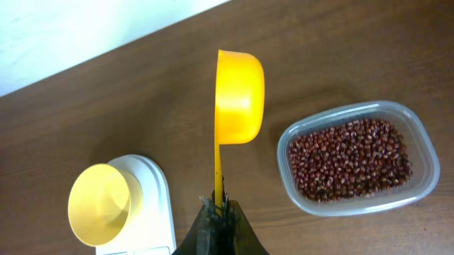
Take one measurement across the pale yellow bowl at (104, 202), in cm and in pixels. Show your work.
Real span ~ 10.8 cm
Edges: (76, 180), (125, 225)
Apparent span = sqrt((125 - 76)**2 + (225 - 180)**2) = 67 px
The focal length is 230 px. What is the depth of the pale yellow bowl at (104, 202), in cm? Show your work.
Depth = focal length * real span / apparent span = 230 * 10.8 / 67 = 37.1 cm
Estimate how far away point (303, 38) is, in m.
0.39
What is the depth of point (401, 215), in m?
0.30
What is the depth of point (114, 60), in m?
0.52
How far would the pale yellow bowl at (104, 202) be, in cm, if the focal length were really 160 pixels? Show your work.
Depth = focal length * real span / apparent span = 160 * 10.8 / 67 = 25.8 cm
